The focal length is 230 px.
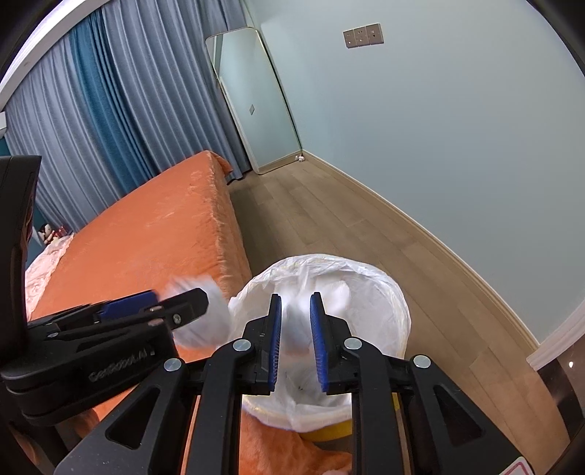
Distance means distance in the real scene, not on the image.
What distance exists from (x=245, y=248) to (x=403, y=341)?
3.672 feet

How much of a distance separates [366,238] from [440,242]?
0.37m

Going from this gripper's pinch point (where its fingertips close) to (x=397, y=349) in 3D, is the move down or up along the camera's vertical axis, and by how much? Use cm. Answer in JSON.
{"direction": "down", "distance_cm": 8.5}

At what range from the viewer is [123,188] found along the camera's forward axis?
5.323 ft

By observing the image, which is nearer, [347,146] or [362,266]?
[362,266]

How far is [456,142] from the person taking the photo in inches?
21.78

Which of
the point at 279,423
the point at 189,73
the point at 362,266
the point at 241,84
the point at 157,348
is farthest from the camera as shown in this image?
the point at 241,84

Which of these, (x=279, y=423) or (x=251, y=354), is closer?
(x=251, y=354)

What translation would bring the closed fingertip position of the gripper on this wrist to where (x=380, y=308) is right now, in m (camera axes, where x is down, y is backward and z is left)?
(0.060, -0.186, -0.129)

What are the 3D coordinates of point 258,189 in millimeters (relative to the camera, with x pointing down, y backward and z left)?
(-450, -1785, 290)

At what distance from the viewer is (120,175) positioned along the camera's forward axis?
155.1 cm

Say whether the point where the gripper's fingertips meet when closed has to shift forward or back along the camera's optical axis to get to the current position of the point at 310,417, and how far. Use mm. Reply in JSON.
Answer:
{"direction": "forward", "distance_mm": 59}

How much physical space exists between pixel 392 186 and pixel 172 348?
1.16 m

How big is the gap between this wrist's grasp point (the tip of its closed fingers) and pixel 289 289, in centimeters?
23.2

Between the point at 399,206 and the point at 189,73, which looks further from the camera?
the point at 189,73

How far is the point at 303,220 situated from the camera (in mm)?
1324

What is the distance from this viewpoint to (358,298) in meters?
0.36

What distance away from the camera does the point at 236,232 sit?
32.56 inches

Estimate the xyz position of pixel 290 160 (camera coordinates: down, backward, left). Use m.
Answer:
(-0.806, -2.054, 0.038)

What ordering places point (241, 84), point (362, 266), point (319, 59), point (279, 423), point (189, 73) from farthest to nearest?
1. point (241, 84)
2. point (189, 73)
3. point (319, 59)
4. point (362, 266)
5. point (279, 423)

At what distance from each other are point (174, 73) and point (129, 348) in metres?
2.12

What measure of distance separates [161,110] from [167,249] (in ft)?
5.37

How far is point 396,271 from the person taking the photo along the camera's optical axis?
902mm

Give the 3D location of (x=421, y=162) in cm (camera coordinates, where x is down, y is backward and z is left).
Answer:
(-33.6, -77.5, -51.6)

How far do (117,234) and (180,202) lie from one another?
404 millimetres

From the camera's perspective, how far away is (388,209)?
3.714 feet

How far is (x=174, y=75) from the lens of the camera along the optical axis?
128.9 cm
